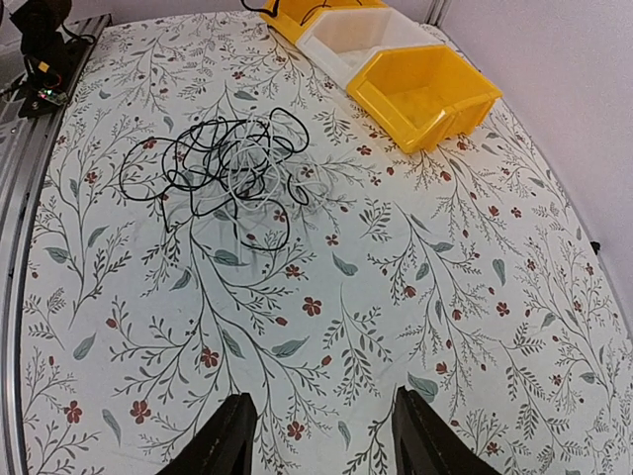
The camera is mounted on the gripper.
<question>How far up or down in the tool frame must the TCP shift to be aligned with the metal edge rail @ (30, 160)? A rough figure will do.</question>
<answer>4 cm up</answer>
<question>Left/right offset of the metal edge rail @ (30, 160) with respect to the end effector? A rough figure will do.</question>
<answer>35 cm left</answer>
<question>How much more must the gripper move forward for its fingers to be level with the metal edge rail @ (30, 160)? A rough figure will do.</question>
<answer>25 cm</answer>
